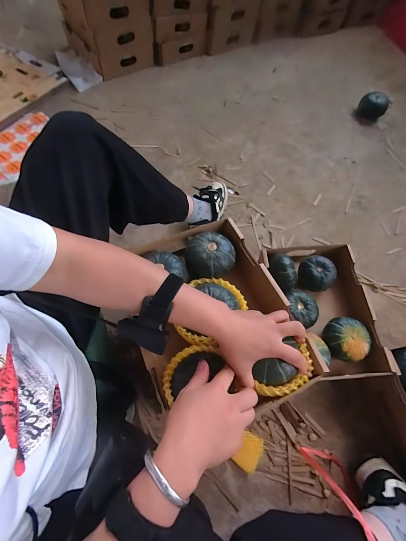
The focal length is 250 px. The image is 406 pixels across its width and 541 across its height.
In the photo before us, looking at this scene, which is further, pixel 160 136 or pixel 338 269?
pixel 160 136

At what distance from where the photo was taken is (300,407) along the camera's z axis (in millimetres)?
598

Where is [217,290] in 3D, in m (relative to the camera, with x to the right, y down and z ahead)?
(0.023, 0.032, 0.408)

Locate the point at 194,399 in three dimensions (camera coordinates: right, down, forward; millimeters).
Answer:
(-10, 150, 290)

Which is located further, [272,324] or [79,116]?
[79,116]

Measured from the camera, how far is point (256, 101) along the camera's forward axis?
1091 mm

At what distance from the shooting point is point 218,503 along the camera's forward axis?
50.5cm

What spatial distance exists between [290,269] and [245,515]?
512 millimetres

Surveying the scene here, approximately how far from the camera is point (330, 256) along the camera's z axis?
2.069 ft

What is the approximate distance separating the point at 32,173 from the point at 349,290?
2.228 ft

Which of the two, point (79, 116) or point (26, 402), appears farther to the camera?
point (79, 116)

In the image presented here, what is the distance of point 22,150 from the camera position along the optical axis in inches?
33.60

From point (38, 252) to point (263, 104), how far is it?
45.86 inches

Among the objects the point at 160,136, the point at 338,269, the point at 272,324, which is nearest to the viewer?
the point at 272,324

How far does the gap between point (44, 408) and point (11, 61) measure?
53.72 inches

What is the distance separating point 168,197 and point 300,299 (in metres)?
0.374

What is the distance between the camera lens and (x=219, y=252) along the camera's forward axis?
43.1 cm

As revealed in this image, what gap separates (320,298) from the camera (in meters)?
0.640

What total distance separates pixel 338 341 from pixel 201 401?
37.9cm

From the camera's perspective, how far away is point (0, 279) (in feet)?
0.744

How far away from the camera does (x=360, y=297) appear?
582mm

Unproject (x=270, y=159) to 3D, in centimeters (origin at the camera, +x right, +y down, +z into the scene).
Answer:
(24.9, -40.9, 91.8)

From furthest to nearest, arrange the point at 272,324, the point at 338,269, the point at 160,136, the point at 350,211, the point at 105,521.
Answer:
the point at 160,136 > the point at 350,211 > the point at 338,269 > the point at 272,324 > the point at 105,521
